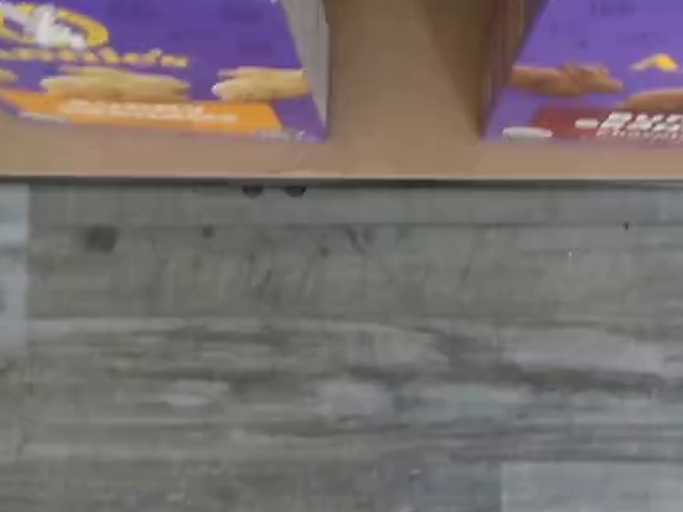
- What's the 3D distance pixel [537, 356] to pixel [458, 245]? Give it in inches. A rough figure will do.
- Approximately 3 inches
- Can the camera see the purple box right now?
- Yes
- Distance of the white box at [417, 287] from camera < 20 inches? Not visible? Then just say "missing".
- missing
